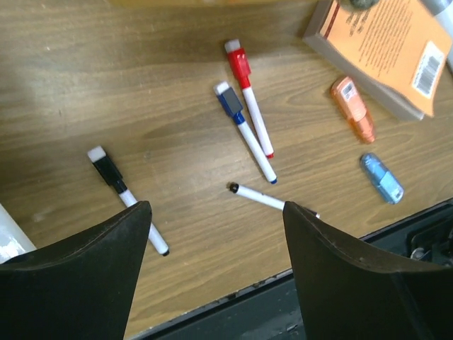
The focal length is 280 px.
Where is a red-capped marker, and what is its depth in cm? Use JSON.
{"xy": [236, 53], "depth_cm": 23.8}
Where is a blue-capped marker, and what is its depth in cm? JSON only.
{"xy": [228, 99], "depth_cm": 24.3}
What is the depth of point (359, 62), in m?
0.28
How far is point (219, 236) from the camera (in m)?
0.28
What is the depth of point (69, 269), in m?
0.07
